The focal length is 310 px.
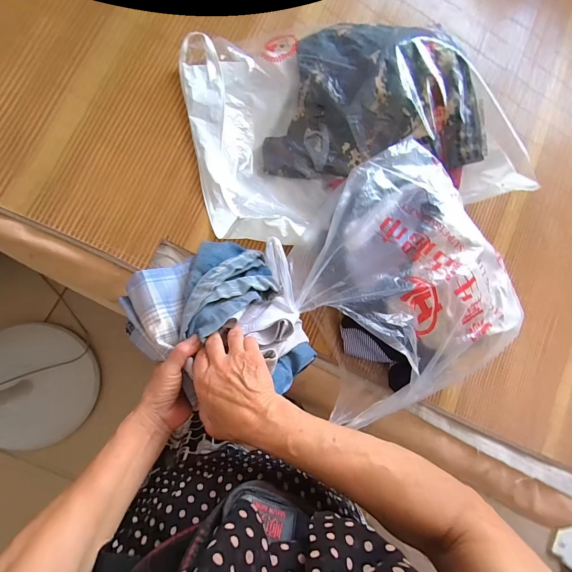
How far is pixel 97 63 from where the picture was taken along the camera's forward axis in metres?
0.573

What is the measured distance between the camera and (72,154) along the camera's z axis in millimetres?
558

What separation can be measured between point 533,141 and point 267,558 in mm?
993

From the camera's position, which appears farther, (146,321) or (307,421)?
(146,321)

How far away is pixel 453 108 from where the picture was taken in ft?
1.948

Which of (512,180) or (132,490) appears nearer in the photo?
(132,490)

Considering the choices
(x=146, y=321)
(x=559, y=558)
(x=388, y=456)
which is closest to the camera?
(x=388, y=456)

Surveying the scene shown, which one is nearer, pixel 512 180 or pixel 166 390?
pixel 166 390

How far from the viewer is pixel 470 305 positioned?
0.477 metres

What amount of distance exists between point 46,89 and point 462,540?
832 millimetres

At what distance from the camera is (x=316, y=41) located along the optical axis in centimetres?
58.1

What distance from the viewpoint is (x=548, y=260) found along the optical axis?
74.6 centimetres

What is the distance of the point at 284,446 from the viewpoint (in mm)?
286

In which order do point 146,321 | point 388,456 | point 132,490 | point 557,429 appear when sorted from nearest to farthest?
point 388,456
point 132,490
point 146,321
point 557,429

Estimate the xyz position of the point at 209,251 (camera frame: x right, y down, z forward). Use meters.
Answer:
(-0.108, -0.049, 0.445)

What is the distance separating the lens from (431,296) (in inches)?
17.91

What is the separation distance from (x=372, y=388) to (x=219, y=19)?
804 millimetres

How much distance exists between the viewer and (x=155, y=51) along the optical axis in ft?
1.935

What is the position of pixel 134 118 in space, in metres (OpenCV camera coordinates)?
(-0.283, -0.315, 0.587)

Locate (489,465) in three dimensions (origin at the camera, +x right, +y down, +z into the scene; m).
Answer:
(0.450, 0.397, 0.692)

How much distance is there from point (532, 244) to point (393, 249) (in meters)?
0.474

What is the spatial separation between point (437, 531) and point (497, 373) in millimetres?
578

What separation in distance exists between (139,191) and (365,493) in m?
0.586
